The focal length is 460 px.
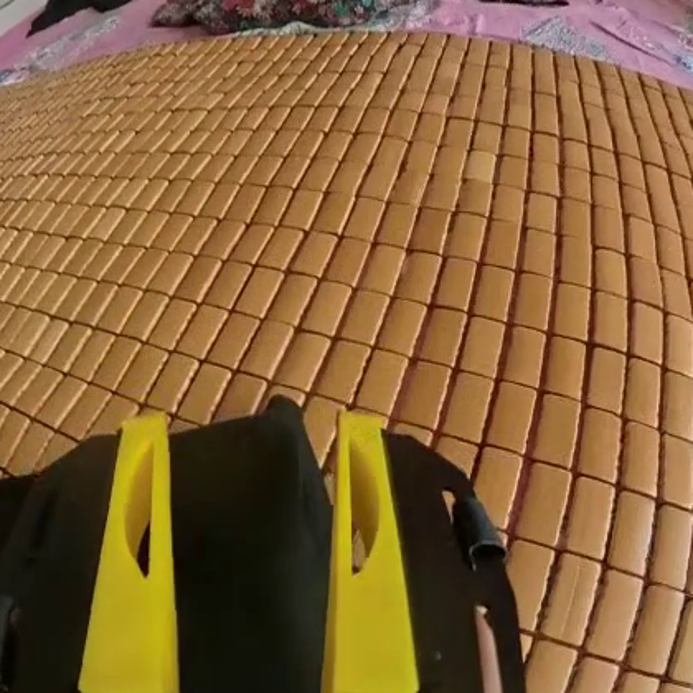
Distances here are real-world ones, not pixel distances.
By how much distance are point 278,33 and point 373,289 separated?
18.18 inches

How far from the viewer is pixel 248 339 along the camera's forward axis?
272mm

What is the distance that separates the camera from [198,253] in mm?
320

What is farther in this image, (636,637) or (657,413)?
(657,413)

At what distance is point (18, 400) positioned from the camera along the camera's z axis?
0.259 meters

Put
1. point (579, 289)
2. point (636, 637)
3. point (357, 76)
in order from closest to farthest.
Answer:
point (636, 637) → point (579, 289) → point (357, 76)

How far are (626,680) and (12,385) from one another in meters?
0.398

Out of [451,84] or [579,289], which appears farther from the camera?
[451,84]

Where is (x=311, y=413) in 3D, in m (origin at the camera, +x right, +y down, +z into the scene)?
(-0.018, 0.035, 0.241)

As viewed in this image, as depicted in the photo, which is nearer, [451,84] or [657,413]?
[657,413]

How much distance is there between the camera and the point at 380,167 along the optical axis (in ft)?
1.135

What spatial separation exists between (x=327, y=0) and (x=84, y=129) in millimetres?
343

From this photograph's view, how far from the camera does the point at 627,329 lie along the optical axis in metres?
0.252

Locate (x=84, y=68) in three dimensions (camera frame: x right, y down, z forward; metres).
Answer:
(-0.390, -0.467, 0.601)

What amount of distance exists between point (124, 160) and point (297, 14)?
32.6 centimetres

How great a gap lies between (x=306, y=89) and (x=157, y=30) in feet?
1.393

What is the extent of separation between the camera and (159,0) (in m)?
0.766

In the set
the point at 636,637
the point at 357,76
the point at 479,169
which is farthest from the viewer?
the point at 357,76

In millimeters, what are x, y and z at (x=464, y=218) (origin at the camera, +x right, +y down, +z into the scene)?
(81, -86, 308)

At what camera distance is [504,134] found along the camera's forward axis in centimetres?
36.2

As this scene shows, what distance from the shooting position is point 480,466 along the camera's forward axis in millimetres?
217

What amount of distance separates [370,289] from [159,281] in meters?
0.146

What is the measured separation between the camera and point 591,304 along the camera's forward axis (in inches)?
10.45
